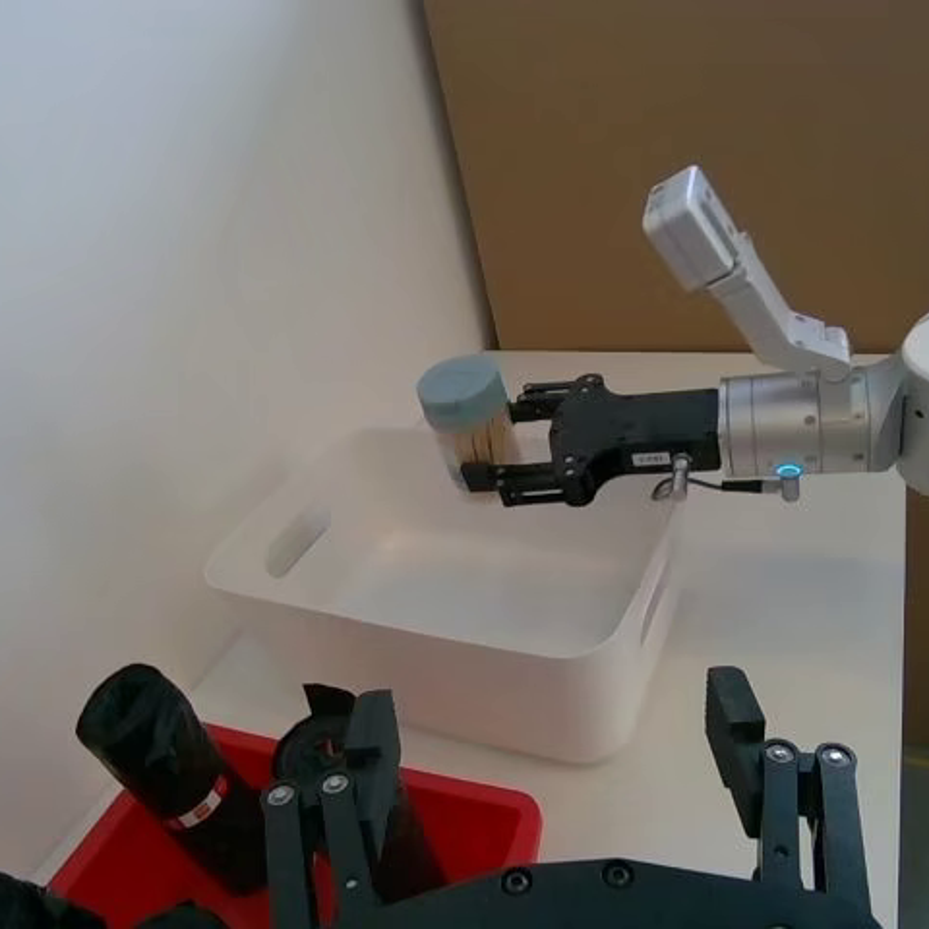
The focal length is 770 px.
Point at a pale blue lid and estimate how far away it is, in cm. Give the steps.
Position in the image: (463, 391)
Endpoints: (422, 406), (502, 379)
Size in the image = √((502 − 422)² + (406 − 379)²) = 84 px
Real size ≈ 5.0 cm
Depth = focal length × real size ÷ size in the image = 770 × 5.0 ÷ 84 = 45.8 cm
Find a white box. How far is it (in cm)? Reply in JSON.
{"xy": [509, 624], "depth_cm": 58.4}
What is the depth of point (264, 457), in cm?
65.4
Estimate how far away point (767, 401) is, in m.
0.414
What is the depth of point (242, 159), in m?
0.616
